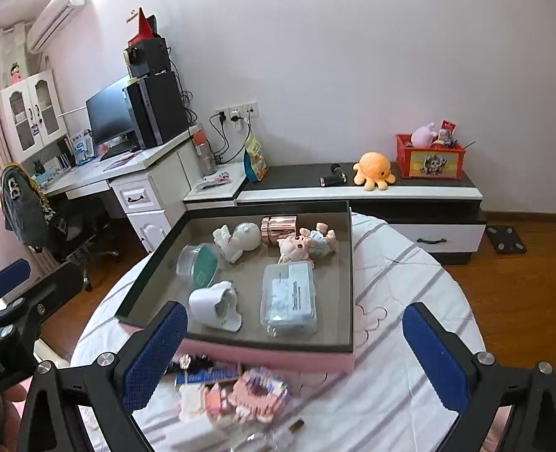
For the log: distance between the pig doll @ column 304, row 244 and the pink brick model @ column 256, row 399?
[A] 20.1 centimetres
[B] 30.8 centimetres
A
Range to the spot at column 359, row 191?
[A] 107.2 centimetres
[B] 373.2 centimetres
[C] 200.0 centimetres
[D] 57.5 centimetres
A
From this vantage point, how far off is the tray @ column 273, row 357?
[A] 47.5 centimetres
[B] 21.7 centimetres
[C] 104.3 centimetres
B
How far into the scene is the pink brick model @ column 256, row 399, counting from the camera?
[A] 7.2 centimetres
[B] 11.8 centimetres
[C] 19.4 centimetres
C
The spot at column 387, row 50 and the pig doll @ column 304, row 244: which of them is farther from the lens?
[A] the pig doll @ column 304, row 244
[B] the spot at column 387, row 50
B
